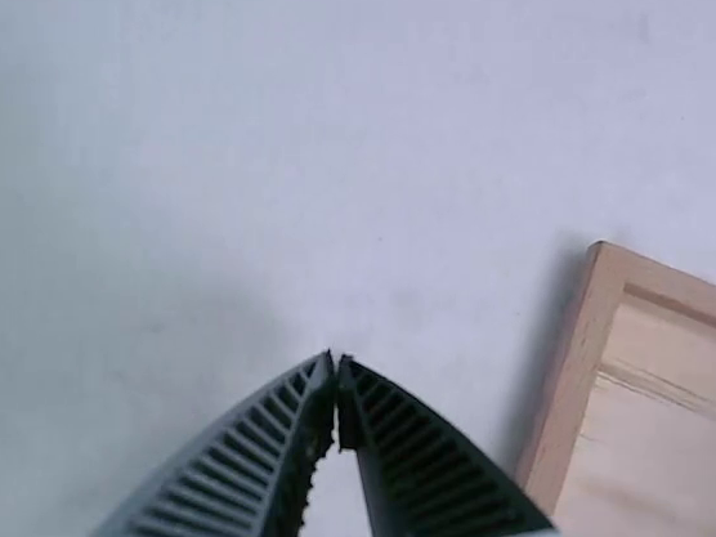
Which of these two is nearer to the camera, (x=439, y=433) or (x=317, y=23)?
(x=439, y=433)

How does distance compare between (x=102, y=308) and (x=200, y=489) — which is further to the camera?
(x=102, y=308)

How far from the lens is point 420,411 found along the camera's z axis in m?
0.10

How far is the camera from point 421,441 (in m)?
0.10

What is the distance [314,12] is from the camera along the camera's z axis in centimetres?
17.1

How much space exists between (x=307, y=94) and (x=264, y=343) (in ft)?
0.24

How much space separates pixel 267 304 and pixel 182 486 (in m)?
0.08

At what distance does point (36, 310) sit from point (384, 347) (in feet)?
0.31

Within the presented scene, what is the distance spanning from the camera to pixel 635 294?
0.559 feet

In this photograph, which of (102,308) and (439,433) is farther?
(102,308)

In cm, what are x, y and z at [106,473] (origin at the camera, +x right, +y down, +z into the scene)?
(-6.7, 5.4, 15.6)

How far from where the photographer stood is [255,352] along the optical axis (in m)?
0.16

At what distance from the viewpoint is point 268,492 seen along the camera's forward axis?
0.286 ft

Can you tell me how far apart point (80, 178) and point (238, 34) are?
0.06 meters

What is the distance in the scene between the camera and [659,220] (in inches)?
6.91

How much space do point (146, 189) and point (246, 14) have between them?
0.06 m

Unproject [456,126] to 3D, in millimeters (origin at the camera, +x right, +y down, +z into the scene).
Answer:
(29, -42, 172)

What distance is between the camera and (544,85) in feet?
0.58

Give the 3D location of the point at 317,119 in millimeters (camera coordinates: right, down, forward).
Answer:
(-12, -43, 169)

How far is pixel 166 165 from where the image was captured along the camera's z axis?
0.538 feet
